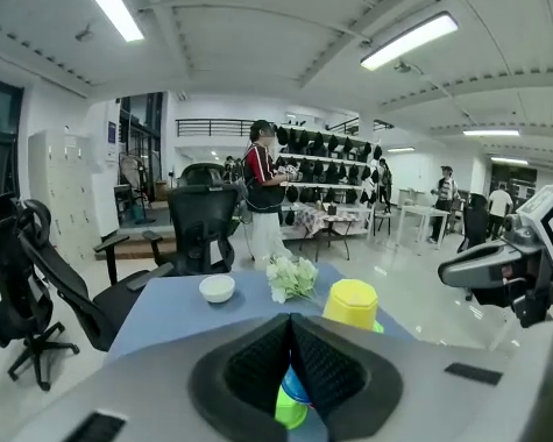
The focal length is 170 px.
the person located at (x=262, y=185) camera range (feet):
5.5
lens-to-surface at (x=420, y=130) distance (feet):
11.1
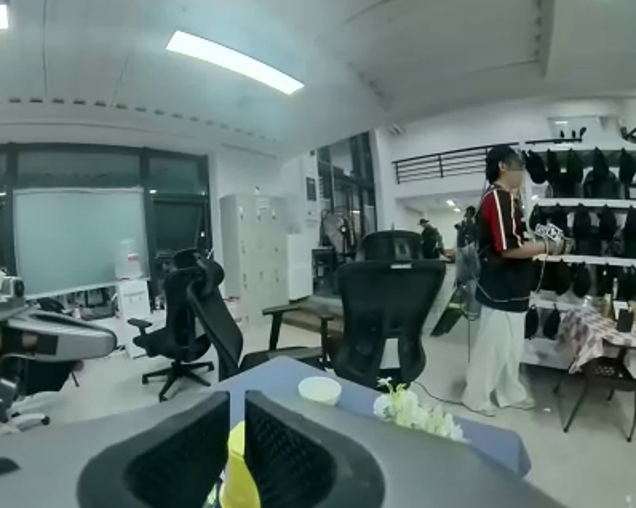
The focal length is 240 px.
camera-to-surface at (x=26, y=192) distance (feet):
4.7
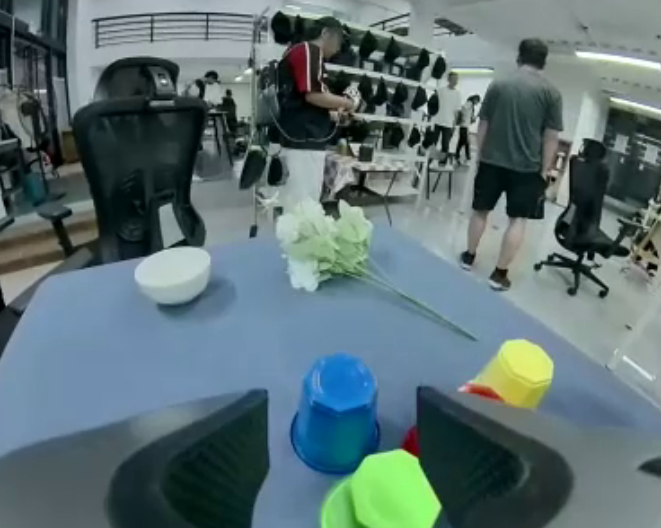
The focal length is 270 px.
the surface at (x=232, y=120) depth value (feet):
13.4
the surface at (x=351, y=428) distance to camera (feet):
0.5
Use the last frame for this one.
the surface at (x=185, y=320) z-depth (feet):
1.0
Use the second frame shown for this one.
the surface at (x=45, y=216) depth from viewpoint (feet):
5.3
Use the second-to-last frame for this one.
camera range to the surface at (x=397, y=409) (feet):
1.3
